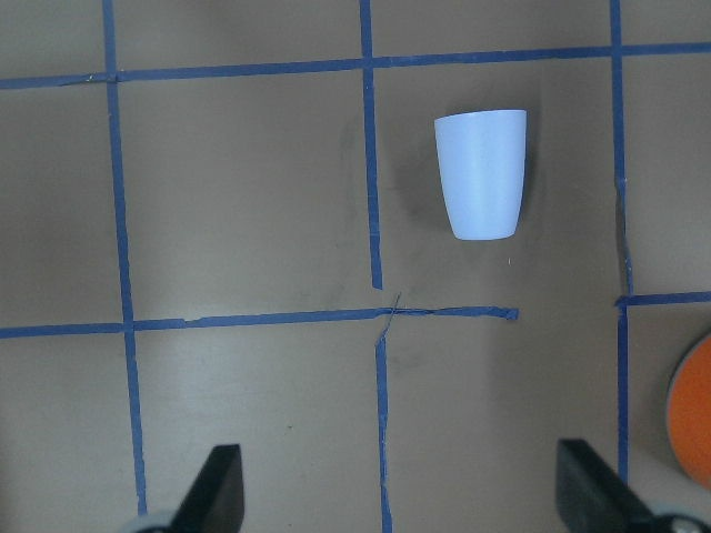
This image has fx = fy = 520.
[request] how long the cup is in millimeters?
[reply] 106
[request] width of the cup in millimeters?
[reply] 71
